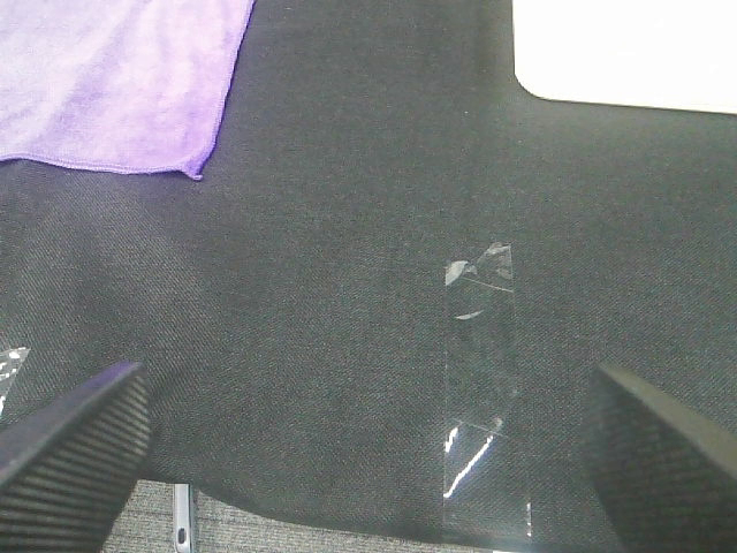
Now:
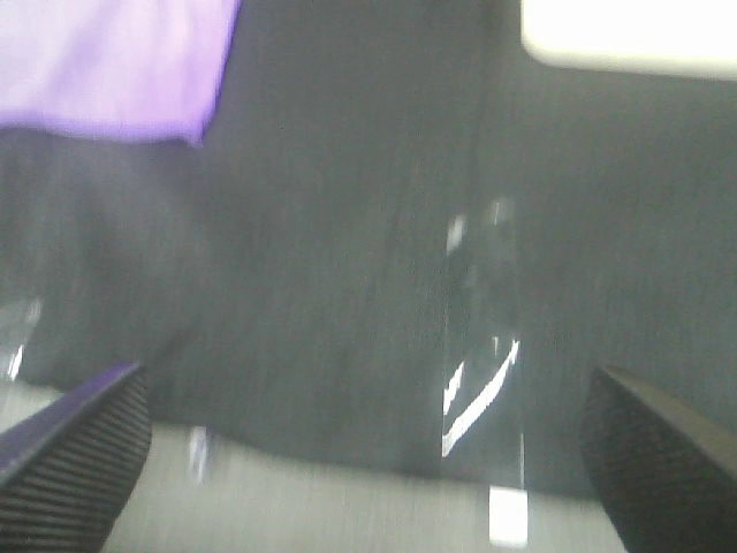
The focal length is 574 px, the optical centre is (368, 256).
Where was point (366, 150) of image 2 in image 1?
[366, 190]
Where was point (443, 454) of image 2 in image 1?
[445, 513]
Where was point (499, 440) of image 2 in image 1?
[502, 494]
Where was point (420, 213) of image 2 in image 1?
[421, 255]
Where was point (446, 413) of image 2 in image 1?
[446, 467]
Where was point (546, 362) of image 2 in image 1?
[551, 411]
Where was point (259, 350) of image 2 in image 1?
[253, 395]
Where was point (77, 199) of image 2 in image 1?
[71, 237]
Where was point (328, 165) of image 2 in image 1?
[328, 205]
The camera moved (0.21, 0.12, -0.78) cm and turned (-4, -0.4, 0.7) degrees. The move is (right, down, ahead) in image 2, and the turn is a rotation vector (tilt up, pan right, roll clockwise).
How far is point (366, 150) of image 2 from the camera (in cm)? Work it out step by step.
Match in image 1: (366, 190)
Lens distortion: small
Corrected for the turn = (366, 190) rotated by (4, 0.4, -0.7) degrees = (369, 149)
Disparity in x = 369 - 366 = 3 px, too small to triangulate
Depth by eye ≈ 41.9 cm
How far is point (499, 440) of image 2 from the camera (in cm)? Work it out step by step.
Match in image 1: (502, 494)
Lens distortion: small
Corrected for the turn = (502, 494) rotated by (4, 0.4, -0.7) degrees = (505, 447)
Disparity in y = 447 - 440 = 7 px, too small to triangulate
Depth by eye ≈ 32.8 cm
